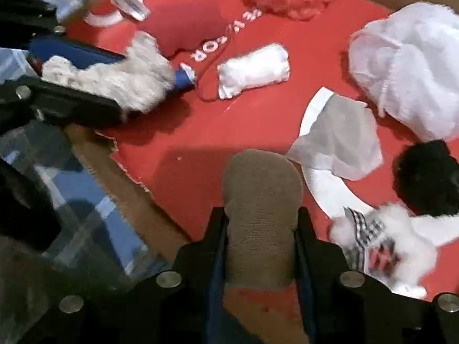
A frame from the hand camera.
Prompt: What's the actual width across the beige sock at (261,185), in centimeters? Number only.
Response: 2.3

